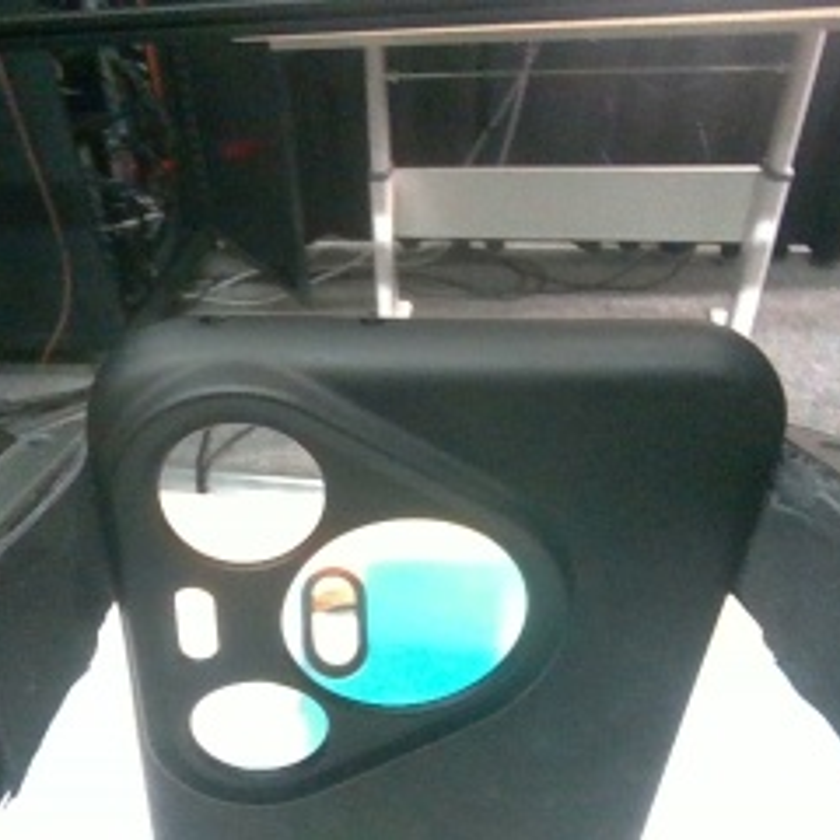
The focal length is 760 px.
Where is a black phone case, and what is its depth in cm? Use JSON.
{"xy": [572, 435], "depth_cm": 8.2}
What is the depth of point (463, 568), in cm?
8.7
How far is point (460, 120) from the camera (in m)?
1.674
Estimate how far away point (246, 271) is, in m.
2.113
